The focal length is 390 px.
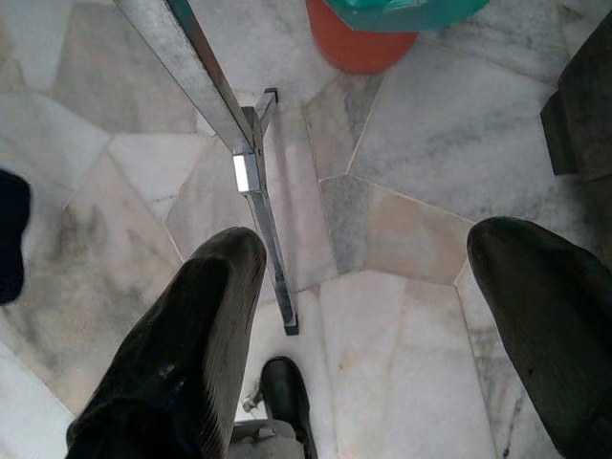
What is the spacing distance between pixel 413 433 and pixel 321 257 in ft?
1.060

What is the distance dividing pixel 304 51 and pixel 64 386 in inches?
28.29

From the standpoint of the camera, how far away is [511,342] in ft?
0.286

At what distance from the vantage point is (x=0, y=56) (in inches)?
28.68

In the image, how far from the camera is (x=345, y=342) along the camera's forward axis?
2.123 ft

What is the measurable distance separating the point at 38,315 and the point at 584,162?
0.919 m

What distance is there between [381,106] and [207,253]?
0.660 metres

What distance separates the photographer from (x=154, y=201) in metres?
0.684

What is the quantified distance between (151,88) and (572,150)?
717mm

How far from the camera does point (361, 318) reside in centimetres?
65.0

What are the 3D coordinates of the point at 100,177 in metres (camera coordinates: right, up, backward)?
(-0.371, 0.087, -0.693)

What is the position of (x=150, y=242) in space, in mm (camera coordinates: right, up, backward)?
(-274, -29, -677)

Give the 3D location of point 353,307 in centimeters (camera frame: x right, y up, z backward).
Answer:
(7.8, -13.7, -65.3)

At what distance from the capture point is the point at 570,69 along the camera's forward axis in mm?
587

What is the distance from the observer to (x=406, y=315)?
25.53 inches

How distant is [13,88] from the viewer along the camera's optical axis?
2.365 feet

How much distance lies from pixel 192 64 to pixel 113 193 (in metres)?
0.596

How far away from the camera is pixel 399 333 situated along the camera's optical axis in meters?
0.646
